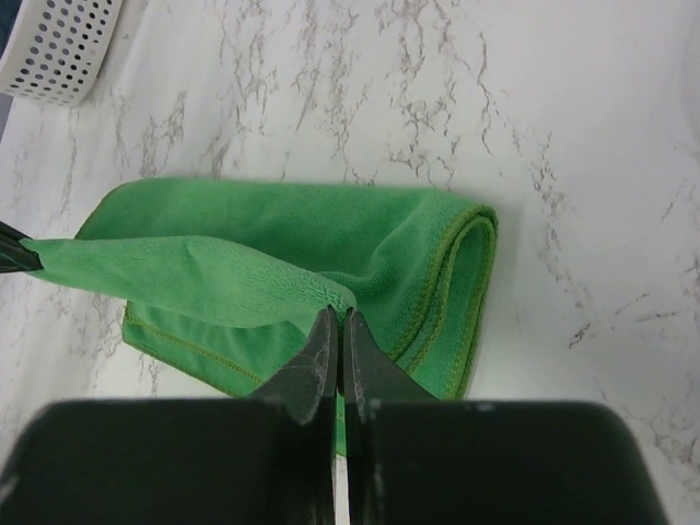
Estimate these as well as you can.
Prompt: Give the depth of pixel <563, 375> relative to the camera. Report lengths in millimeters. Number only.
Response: 185

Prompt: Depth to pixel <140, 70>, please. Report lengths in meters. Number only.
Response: 0.429

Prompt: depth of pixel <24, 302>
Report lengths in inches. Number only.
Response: 19.8

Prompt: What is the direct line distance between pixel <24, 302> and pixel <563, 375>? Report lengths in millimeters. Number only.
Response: 575

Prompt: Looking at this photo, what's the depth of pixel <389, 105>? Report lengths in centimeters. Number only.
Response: 25.5

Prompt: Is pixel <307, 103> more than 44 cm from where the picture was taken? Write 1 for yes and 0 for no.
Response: 0

